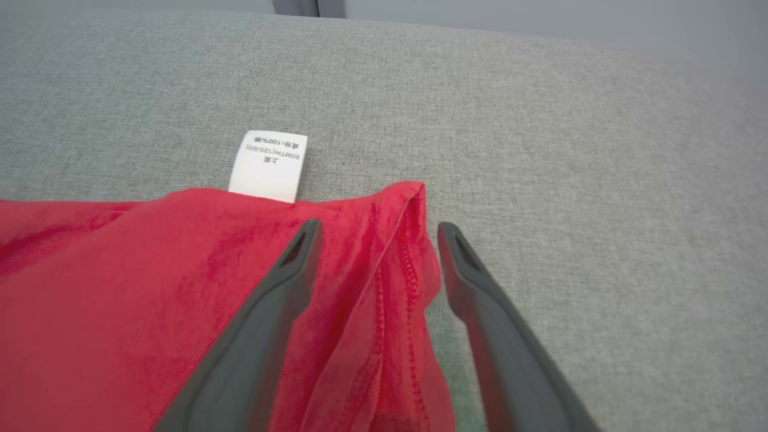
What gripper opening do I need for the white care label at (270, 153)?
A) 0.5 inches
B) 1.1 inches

B

